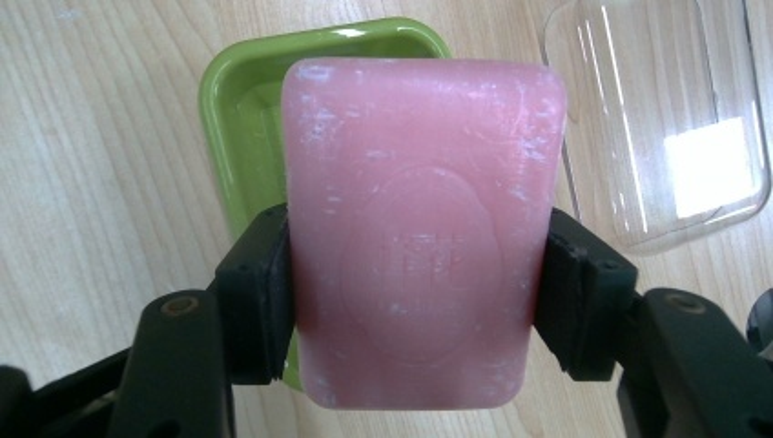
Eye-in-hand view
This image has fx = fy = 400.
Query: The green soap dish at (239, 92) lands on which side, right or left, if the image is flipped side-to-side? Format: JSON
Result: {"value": "right"}
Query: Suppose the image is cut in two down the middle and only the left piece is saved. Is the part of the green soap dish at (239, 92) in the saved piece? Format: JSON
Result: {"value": "yes"}
